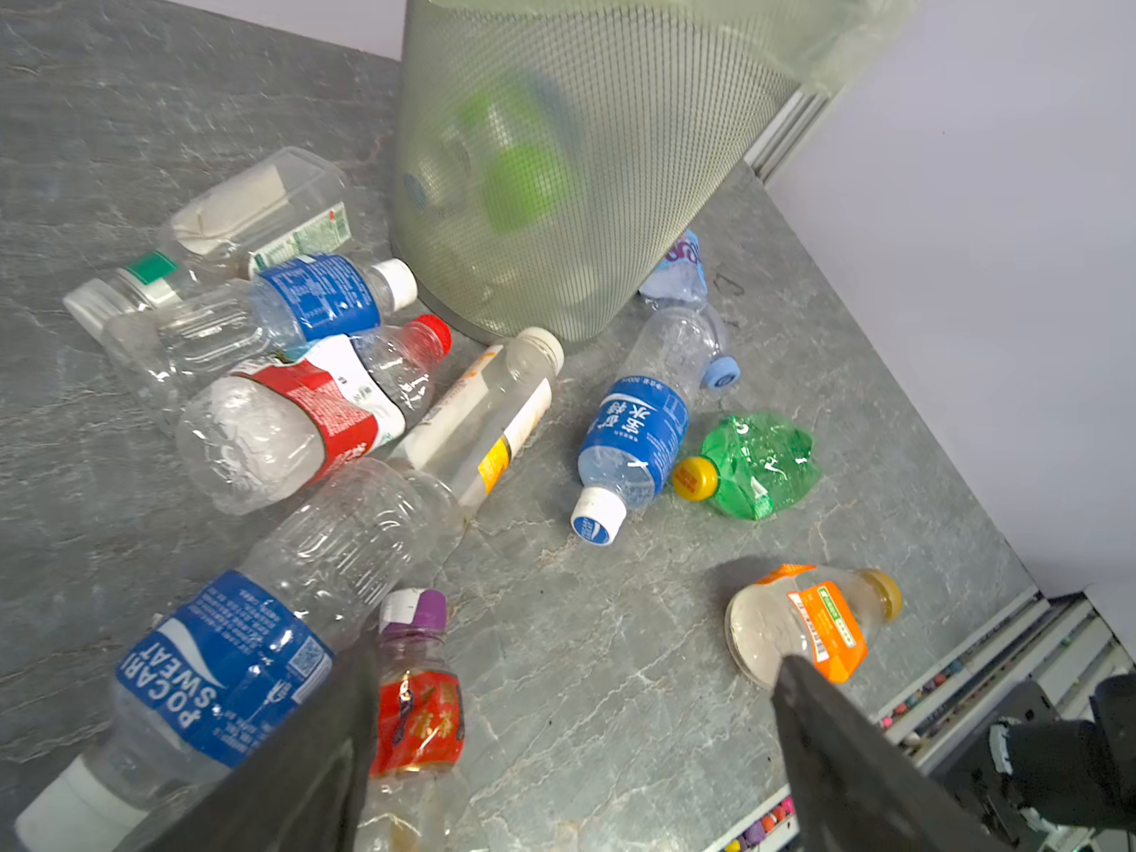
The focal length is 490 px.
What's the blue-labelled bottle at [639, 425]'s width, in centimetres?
6.2

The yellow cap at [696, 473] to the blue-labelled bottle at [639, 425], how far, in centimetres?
6.0

